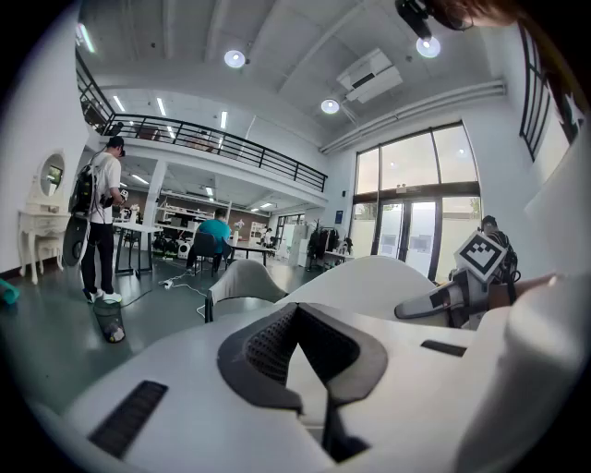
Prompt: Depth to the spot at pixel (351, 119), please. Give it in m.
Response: Roughly 3.56 meters from the viewpoint.

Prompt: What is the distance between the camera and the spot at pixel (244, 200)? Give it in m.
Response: 6.18 meters.

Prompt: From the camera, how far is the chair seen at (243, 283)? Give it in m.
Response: Approximately 0.92 meters.

